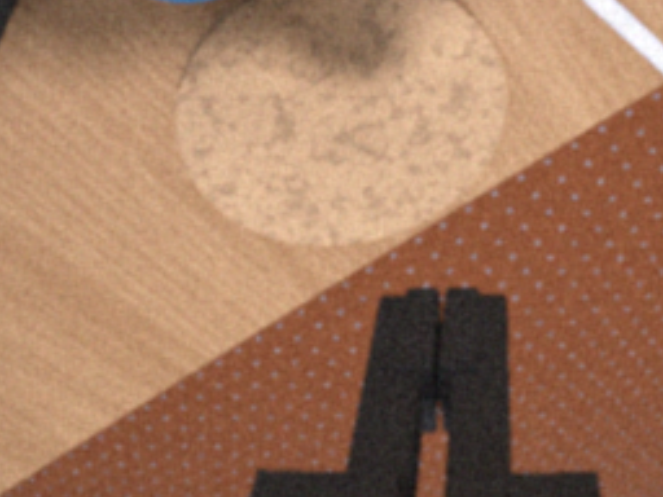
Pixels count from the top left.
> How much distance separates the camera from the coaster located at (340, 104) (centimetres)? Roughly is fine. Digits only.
21
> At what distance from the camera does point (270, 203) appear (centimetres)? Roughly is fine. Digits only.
23
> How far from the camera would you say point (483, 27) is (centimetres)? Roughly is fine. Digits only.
21
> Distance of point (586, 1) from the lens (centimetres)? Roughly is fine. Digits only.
20
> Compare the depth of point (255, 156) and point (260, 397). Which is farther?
point (260, 397)
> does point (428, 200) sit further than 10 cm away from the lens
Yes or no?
yes
